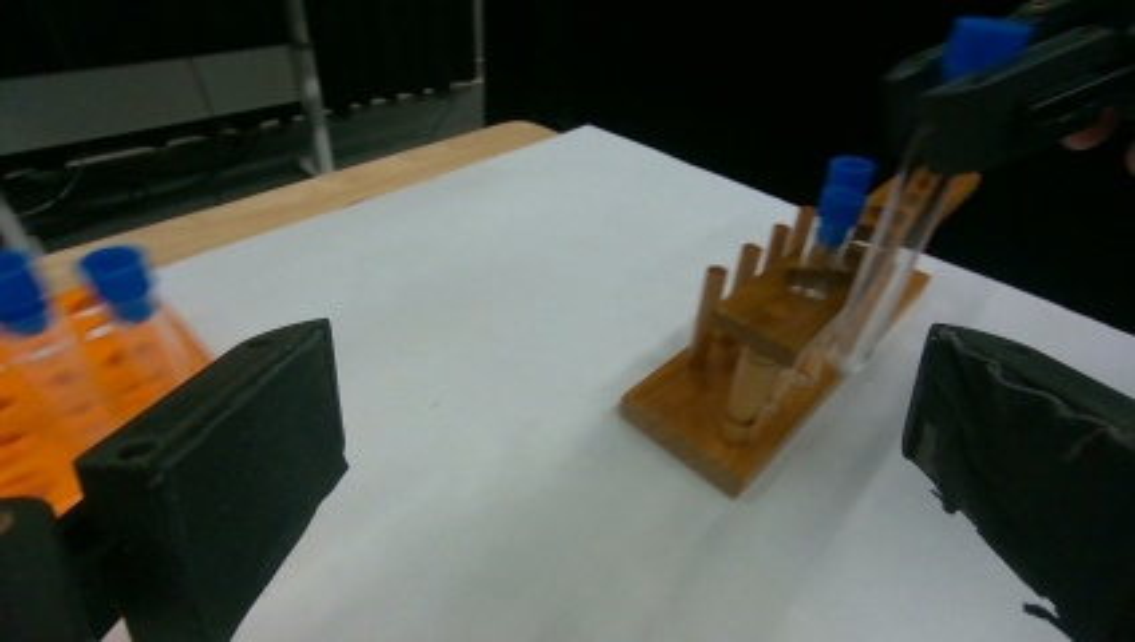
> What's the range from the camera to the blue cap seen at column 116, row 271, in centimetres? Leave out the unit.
16.3
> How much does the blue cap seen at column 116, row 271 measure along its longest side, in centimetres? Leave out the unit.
2.3
